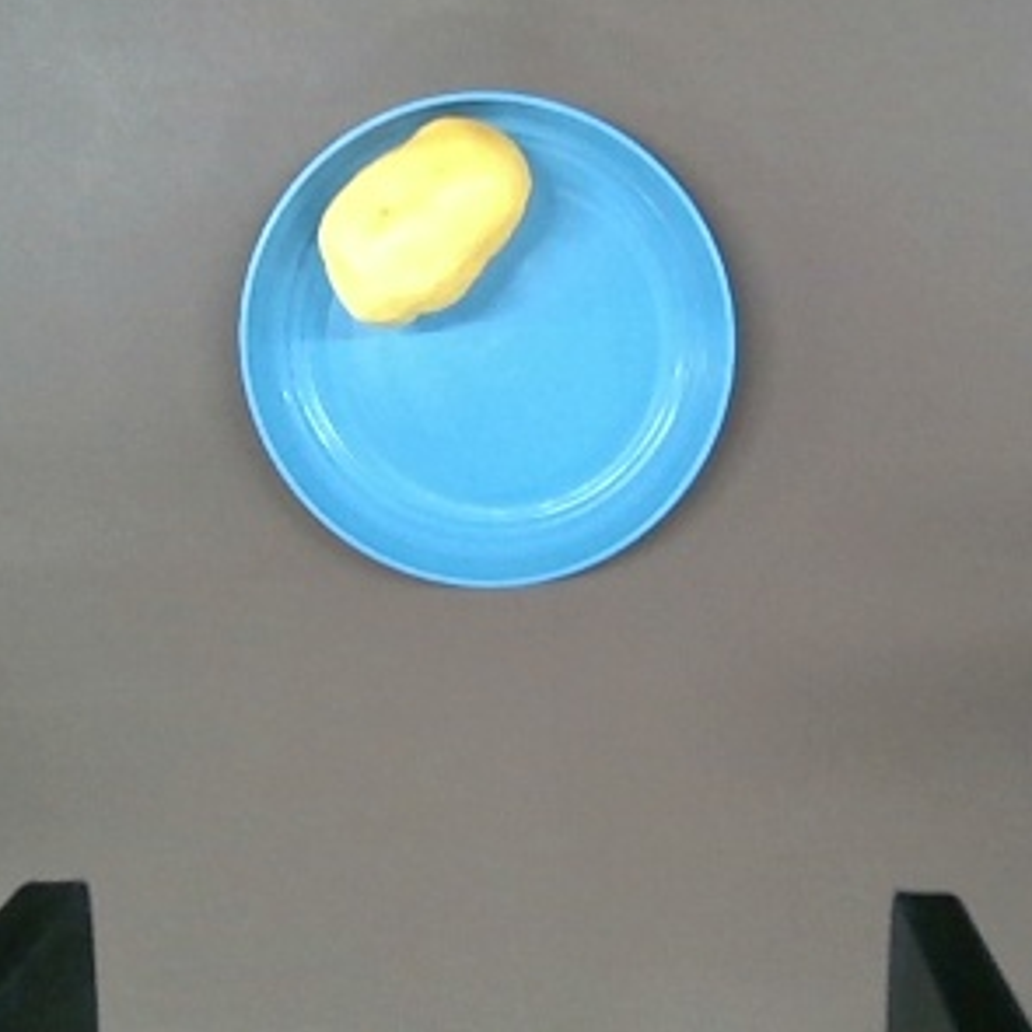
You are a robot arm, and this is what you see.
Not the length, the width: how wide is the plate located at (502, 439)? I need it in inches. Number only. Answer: 7.9
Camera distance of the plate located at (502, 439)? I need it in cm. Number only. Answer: 56.5
